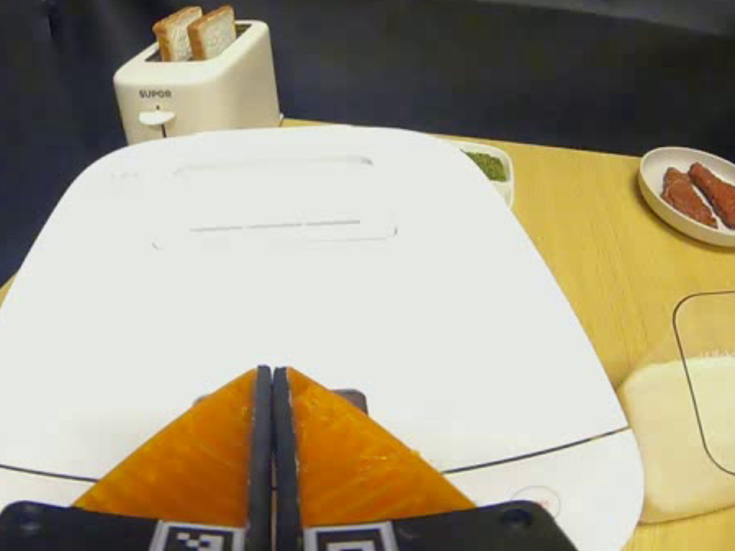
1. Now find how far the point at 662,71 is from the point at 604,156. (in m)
0.201 meters
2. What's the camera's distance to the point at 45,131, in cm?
68.7 centimeters
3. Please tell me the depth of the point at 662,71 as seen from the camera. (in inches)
25.5 inches
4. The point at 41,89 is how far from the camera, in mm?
644 millimeters
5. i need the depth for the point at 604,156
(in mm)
649 millimeters
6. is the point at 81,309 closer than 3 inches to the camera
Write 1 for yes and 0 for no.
0
